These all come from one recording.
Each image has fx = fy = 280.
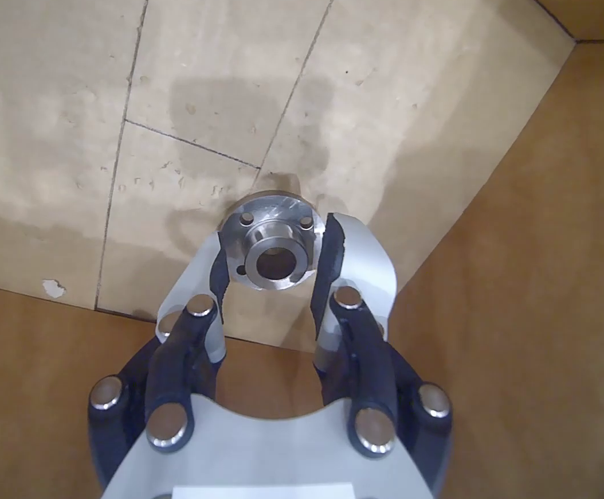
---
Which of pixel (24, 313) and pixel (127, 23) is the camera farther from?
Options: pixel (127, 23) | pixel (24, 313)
pixel (24, 313)

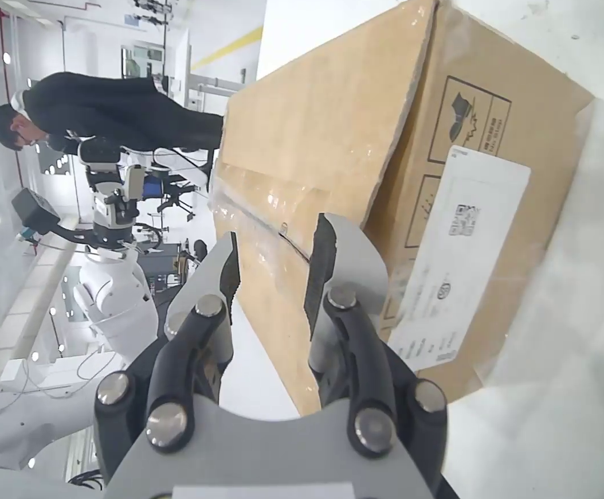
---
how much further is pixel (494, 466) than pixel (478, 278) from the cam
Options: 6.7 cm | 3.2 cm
6.7 cm

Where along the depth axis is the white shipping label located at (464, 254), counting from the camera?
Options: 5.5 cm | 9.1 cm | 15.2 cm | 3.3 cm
15.2 cm

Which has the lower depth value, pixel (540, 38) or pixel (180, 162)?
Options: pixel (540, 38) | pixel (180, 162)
pixel (540, 38)

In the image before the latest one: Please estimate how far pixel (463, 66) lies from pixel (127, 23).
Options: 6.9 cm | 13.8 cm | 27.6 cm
13.8 cm

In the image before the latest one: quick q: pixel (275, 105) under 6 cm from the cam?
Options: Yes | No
No

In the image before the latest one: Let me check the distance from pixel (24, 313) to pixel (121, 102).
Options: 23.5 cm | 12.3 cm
12.3 cm

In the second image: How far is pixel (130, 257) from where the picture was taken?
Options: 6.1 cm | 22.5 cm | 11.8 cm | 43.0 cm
43.0 cm

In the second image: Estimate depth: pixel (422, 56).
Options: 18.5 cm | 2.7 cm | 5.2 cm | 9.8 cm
9.8 cm

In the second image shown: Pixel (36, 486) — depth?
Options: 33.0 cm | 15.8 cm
33.0 cm

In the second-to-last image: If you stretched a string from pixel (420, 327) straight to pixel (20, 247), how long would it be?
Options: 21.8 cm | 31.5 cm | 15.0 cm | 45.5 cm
21.8 cm

